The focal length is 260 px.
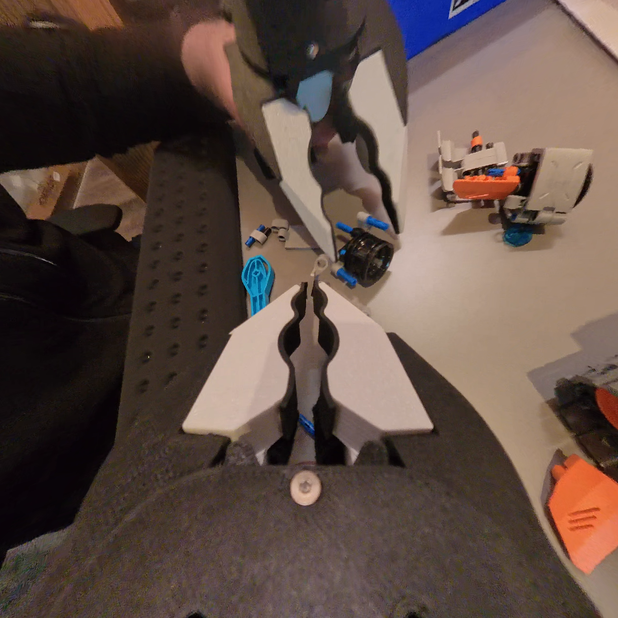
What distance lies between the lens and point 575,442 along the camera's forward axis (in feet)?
0.424

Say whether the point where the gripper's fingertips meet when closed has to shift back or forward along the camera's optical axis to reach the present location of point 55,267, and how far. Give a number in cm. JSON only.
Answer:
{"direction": "forward", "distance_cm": 9.0}

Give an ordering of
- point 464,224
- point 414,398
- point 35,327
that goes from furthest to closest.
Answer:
point 35,327
point 464,224
point 414,398

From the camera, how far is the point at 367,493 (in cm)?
4.9

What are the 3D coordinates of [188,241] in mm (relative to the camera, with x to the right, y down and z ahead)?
(-106, -60, 229)

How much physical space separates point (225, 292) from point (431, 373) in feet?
0.533

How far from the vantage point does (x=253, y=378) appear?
7.7 centimetres

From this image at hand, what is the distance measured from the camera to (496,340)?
0.156 m

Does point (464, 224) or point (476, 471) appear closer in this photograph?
point (476, 471)

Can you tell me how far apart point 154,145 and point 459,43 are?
0.602 m

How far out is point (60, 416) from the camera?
0.223 metres

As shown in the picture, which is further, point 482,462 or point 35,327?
point 35,327

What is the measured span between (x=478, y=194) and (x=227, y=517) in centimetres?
21.9

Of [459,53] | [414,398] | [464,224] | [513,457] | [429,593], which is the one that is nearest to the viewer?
[429,593]

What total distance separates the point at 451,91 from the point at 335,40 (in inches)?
6.86

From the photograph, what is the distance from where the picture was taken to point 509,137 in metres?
0.210

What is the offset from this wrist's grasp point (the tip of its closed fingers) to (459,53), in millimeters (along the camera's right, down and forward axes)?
(153, -246, 113)

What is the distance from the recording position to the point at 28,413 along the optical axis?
0.205 meters

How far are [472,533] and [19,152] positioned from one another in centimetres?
43.7

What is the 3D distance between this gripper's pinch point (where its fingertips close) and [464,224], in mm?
129

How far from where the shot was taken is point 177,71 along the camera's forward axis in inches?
9.33

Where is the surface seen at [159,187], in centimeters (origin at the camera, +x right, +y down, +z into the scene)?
(-15.6, -12.7, 27.1)

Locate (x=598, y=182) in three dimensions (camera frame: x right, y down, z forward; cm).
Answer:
(19.8, -8.6, 17.7)

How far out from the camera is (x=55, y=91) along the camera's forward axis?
0.246 meters

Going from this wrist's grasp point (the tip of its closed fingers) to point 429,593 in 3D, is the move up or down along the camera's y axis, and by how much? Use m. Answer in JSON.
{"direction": "down", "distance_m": 0.057}

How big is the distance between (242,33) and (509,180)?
17.6 cm

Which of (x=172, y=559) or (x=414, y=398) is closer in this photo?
(x=172, y=559)
